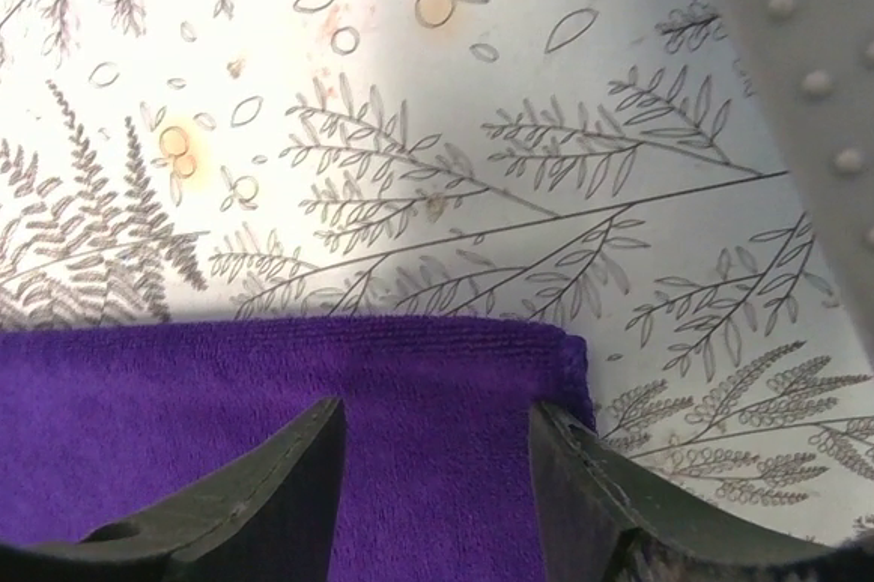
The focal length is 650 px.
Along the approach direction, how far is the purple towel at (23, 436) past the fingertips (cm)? About 3.2 centimetres.
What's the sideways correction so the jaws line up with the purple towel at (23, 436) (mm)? For the purple towel at (23, 436): 144 millimetres left.
